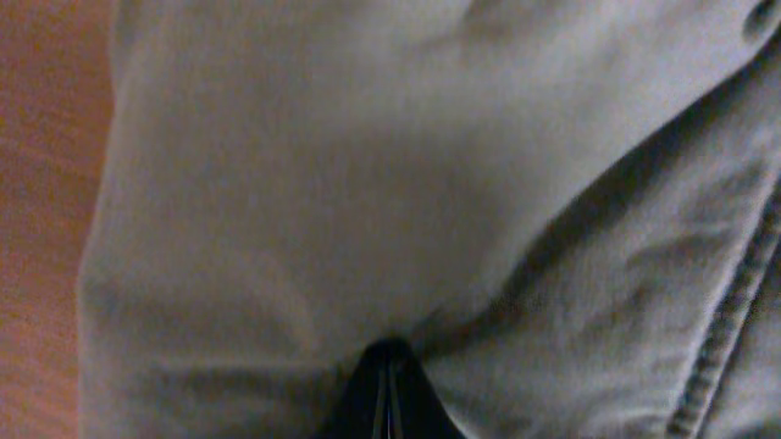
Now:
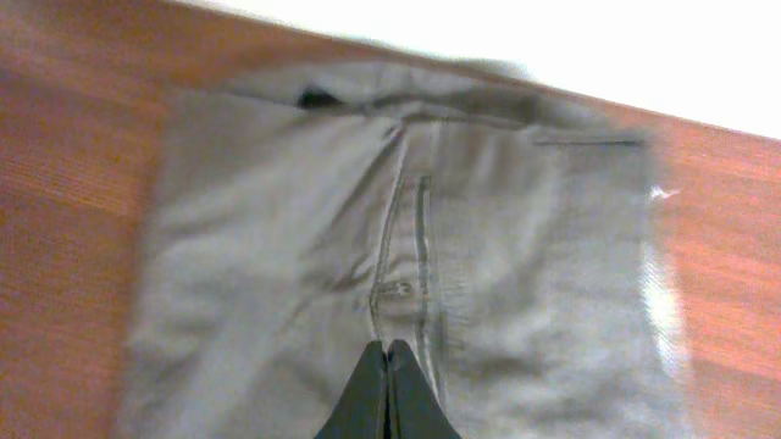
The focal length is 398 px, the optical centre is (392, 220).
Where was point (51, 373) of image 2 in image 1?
out of view
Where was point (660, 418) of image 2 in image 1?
out of view
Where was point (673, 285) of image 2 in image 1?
out of view
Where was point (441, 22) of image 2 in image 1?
out of view
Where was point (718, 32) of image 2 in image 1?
out of view
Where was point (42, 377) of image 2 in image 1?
out of view
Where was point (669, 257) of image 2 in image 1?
out of view
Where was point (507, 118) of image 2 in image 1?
out of view
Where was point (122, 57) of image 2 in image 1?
out of view
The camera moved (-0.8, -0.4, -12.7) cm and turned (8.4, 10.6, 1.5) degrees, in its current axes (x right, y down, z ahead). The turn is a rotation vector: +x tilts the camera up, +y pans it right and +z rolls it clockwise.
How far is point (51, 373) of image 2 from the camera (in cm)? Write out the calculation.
Same point in image 1: out of view, so can't triangulate
Estimated depth ≈ 22.0 cm
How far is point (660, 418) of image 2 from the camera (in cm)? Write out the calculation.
Same point in image 1: out of view, so can't triangulate
Estimated depth ≈ 22.1 cm
